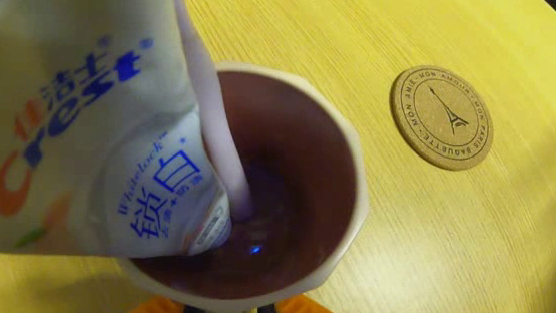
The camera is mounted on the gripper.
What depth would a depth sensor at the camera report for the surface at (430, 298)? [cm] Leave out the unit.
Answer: 17.2
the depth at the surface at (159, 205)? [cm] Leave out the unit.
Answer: 6.7
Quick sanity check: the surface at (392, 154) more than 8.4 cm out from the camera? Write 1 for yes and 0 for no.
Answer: 1
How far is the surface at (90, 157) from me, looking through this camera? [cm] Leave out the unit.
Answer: 4.7
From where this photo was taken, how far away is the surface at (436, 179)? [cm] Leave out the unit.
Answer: 20.2
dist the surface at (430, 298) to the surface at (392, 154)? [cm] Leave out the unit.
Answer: 11.1
